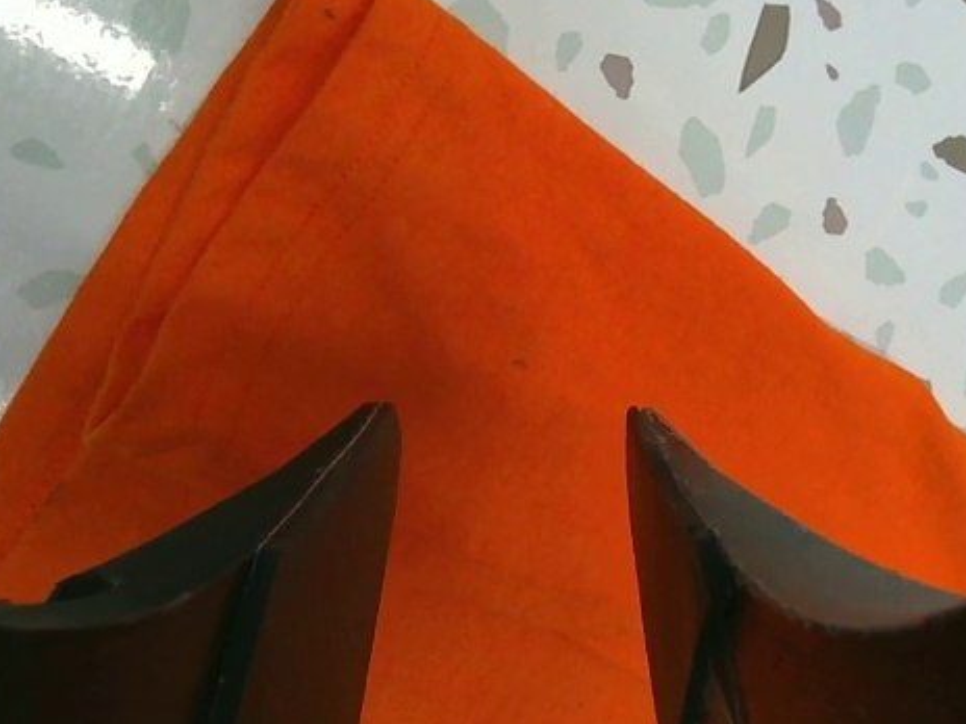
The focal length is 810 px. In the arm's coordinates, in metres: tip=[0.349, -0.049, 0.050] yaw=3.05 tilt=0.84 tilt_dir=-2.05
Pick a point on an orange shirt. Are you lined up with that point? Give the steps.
Orange shirt: at (500, 263)
Spot straight below the gripper: (450, 384)
Offset right in the picture ≈ 0.013 m
Offset up in the picture ≈ 0.026 m
Picture right, in the arm's axes = (cos(yaw), sin(yaw)) = (cos(3.05), sin(3.05)) = (-0.996, 0.091)
Picture up, in the arm's axes = (-sin(yaw), cos(yaw)) = (-0.091, -0.996)
Move = offset right × picture right + offset up × picture up = 0.013 × (-0.996, 0.091) + 0.026 × (-0.091, -0.996) = (-0.015, -0.025) m
Goal = tip + move = (0.349, -0.049) + (-0.015, -0.025) = (0.334, -0.074) m
Length of the move = √((-0.015)² + (-0.025)²) = 0.029 m
Lined up (within 0.02 m)? 0.029 ≥ 0.02, so no
